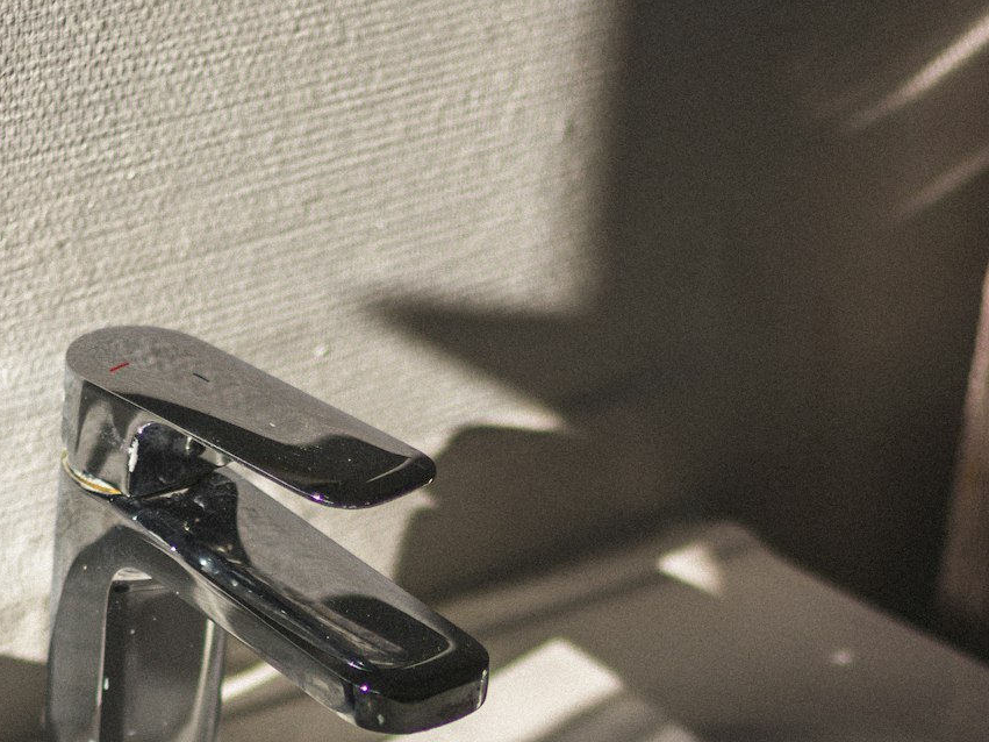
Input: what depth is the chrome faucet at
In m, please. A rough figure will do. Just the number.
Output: 0.70
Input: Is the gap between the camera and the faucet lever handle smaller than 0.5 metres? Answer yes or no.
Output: No
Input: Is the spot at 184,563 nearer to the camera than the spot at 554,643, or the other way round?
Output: spot at 184,563
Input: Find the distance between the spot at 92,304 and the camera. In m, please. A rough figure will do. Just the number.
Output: 0.79
